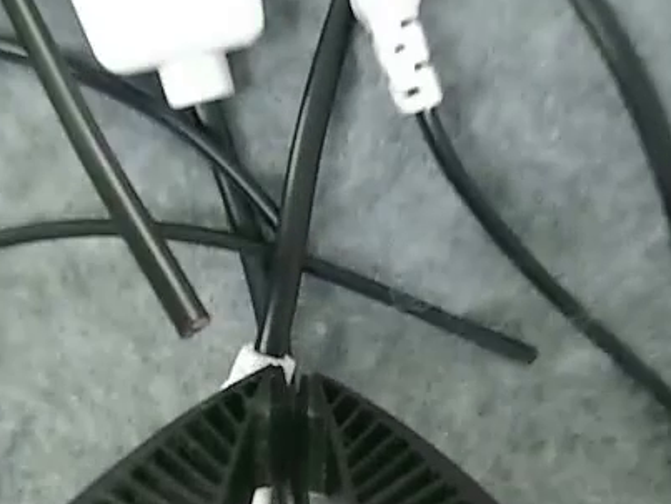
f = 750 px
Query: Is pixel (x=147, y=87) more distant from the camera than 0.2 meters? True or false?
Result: false
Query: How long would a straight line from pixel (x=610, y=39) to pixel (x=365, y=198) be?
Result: 5 centimeters
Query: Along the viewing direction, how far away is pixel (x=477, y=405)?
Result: 14 centimeters
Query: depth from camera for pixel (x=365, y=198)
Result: 14 centimeters
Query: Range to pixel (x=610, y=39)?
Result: 13 centimeters
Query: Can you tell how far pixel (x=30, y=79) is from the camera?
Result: 14 centimeters
